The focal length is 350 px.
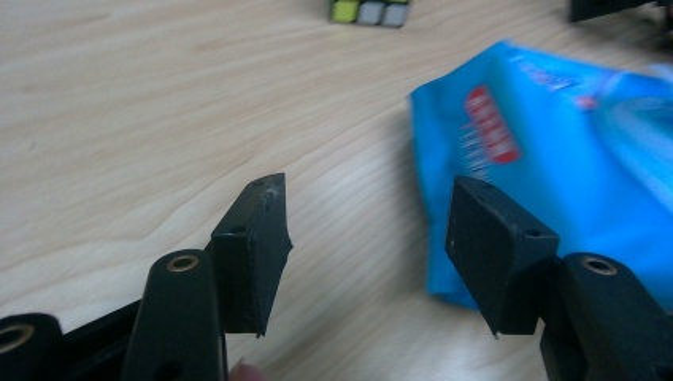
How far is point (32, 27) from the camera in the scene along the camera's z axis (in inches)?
8.01

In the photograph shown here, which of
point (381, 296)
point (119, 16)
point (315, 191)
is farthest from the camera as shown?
point (119, 16)

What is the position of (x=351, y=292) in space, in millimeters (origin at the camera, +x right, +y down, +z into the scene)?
(6, 43, 145)

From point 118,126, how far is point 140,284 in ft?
0.287

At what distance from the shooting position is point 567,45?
0.924 ft

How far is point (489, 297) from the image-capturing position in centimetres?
7.9

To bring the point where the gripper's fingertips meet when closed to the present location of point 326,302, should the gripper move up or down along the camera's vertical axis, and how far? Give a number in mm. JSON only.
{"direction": "down", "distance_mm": 38}

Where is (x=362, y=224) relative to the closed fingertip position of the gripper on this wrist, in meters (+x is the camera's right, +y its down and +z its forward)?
(0.003, 0.008, 0.050)

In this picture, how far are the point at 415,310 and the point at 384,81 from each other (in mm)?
144

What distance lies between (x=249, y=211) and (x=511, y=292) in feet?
0.198

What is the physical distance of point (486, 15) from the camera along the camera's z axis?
289 millimetres

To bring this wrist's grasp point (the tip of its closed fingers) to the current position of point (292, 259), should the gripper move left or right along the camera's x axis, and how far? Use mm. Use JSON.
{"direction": "left", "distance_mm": 29}

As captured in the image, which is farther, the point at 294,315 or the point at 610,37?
the point at 610,37

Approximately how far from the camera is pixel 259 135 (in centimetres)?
18.4

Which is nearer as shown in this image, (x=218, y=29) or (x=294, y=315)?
(x=294, y=315)

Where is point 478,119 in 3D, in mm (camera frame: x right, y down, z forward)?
(62, -31, 151)

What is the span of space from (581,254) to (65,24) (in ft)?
0.922

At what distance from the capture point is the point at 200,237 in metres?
0.149

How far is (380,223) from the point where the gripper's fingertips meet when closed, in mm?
53

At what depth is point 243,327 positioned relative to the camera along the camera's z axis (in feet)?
0.254

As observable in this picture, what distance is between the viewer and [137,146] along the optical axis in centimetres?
16.9

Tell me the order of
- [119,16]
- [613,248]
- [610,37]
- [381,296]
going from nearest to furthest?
[613,248] → [381,296] → [119,16] → [610,37]

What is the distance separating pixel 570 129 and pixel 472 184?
2.69 inches

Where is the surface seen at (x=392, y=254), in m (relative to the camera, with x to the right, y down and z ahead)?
(0.026, 0.029, 0.157)

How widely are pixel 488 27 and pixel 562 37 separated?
0.068 m

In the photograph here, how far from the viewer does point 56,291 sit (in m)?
0.130

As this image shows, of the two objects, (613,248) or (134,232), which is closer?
(613,248)
